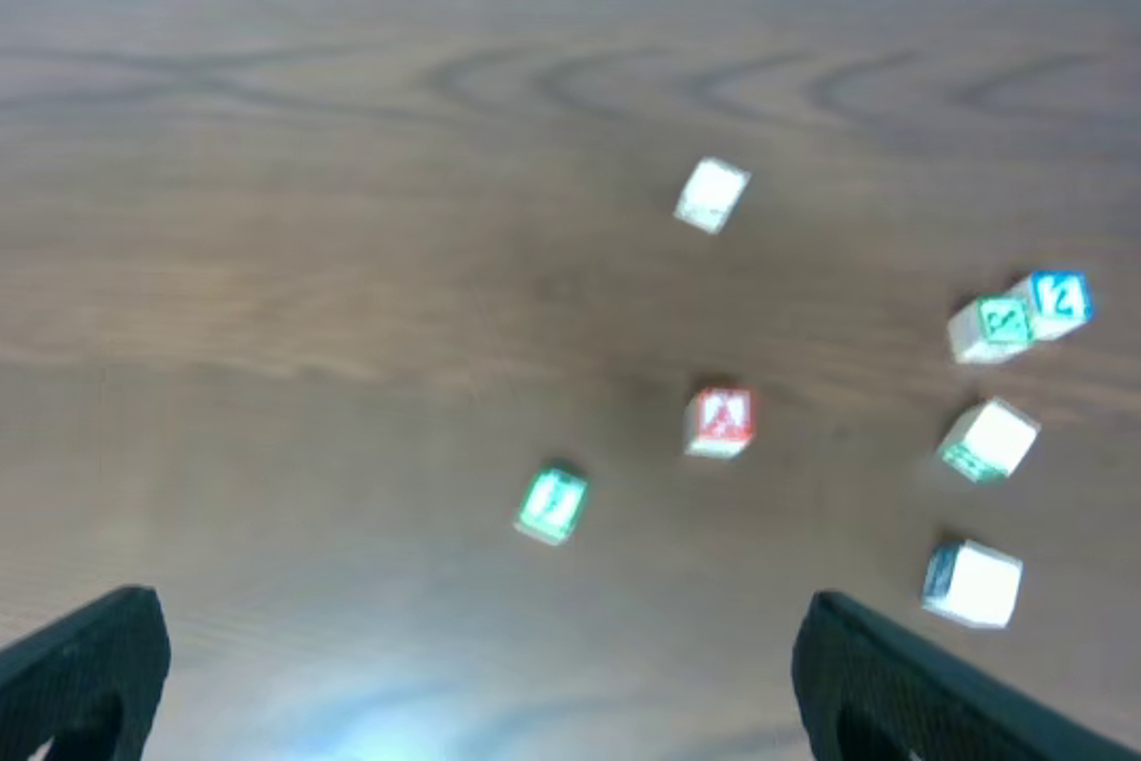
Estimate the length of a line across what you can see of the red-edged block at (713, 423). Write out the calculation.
Physical span ≈ 3.7 cm
Edges: (687, 423), (753, 423)
Span in the image = 753 - 687 = 66 px
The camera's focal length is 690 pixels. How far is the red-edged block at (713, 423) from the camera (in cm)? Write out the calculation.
Distance from the camera = focal length * physical span / span in the image = 690 * 3.7 / 66 = 38.7 cm
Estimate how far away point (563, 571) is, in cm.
41.1
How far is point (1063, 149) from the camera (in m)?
0.48
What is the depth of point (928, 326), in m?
0.45
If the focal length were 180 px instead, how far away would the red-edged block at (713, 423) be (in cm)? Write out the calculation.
Distance from the camera = focal length * physical span / span in the image = 180 * 3.7 / 66 = 10.1 cm
